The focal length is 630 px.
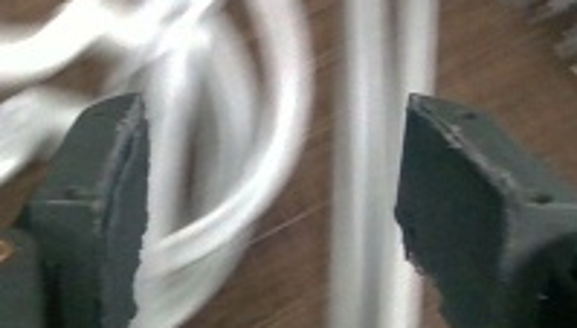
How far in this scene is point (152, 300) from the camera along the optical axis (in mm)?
233

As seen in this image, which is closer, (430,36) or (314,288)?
(314,288)

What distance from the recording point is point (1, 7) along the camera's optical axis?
27.0 centimetres

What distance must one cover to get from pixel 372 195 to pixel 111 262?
0.187 meters

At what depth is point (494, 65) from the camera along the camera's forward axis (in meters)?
0.278

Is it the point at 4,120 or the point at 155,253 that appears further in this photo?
the point at 155,253

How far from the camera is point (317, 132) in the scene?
26.4 centimetres

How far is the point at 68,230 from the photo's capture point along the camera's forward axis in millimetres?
71

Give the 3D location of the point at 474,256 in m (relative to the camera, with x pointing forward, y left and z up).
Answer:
(0.084, -0.023, -0.012)

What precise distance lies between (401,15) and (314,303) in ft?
0.425

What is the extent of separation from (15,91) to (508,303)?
0.766 ft

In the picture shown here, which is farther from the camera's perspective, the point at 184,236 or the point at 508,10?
the point at 508,10

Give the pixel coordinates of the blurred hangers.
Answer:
(245,1)

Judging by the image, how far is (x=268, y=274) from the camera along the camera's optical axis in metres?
0.246

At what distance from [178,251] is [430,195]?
0.520 ft

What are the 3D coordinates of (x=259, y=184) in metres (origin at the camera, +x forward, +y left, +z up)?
(0.253, 0.012, -0.008)

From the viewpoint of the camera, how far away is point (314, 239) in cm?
25.2

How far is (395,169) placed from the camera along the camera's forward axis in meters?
0.260
